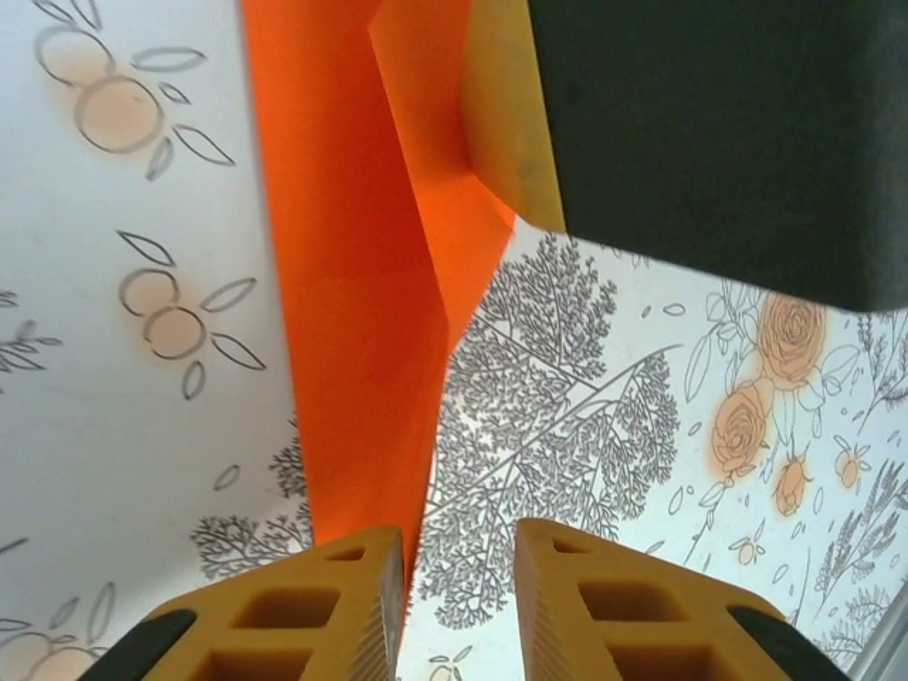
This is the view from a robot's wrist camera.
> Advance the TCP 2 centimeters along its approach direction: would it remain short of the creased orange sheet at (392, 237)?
yes
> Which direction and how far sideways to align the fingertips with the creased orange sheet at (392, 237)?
Lining my fingers up with the creased orange sheet at (392, 237) takes a sideways move of 0.5 inches left.
